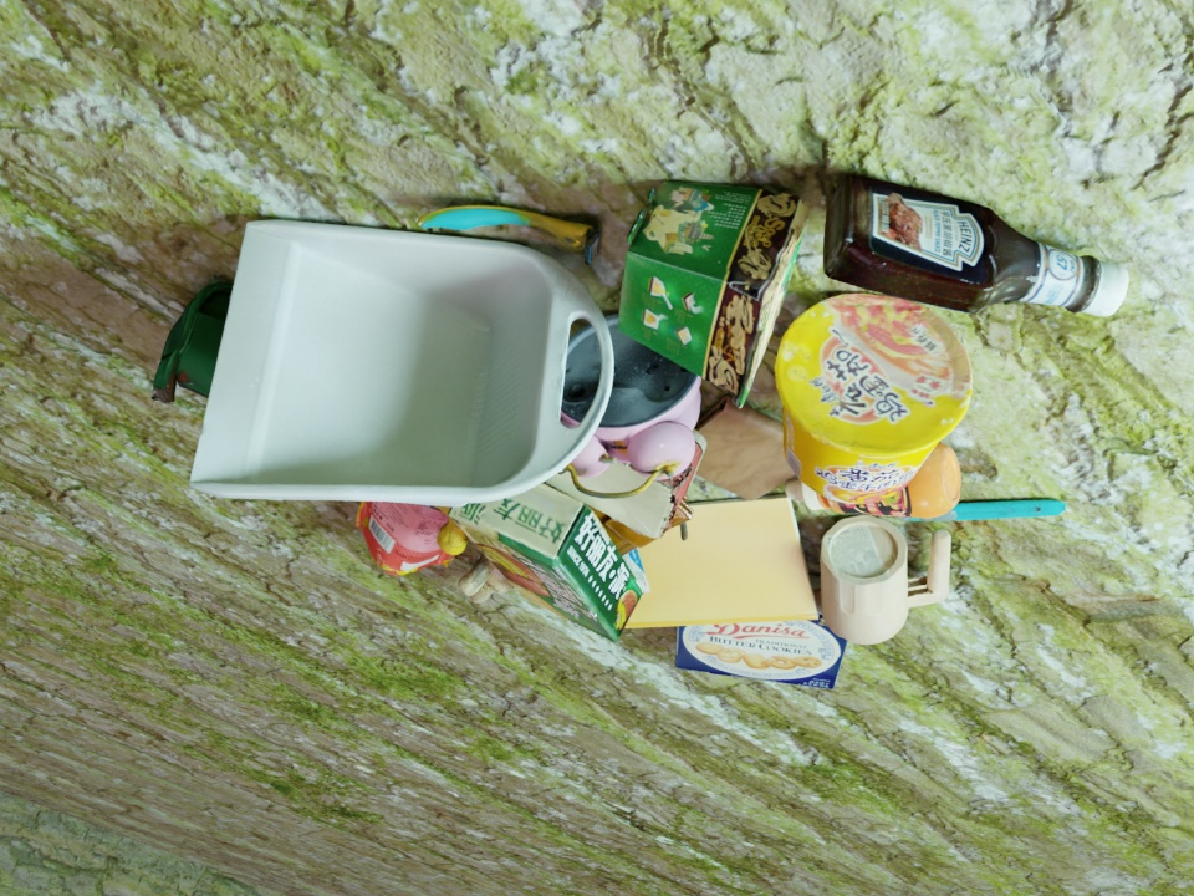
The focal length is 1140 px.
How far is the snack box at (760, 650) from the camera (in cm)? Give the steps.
Opposite edges: (677, 634), (843, 656)
Real span parallel to the image plane: about 18.1 cm
Span in the image = sqrt((843 - 677)^2 + (656 - 634)^2) = 167 px
Depth = focal length * real span / span in the image = 1140 * 18.1 / 167 = 123.6 cm
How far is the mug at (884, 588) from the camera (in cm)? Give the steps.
Opposite edges: (820, 580), (950, 580)
Real span parallel to the image plane: about 12.3 cm
Span in the image = 950 - 820 = 130 px
Depth = focal length * real span / span in the image = 1140 * 12.3 / 130 = 107.9 cm
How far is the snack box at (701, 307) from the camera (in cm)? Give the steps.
Opposite edges: (798, 197), (735, 405)
Real span parallel to the image plane: about 15.0 cm
Span in the image = sqrt((798 - 735)^2 + (405 - 197)^2) = 217 px
Depth = focal length * real span / span in the image = 1140 * 15.0 / 217 = 78.8 cm
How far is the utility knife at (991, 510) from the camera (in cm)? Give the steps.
Opposite edges: (896, 519), (1063, 511)
Real span parallel to the image plane: about 15.0 cm
Span in the image = sqrt((1063 - 896)^2 + (519 - 511)^2) = 167 px
Depth = focal length * real span / span in the image = 1140 * 15.0 / 167 = 102.4 cm
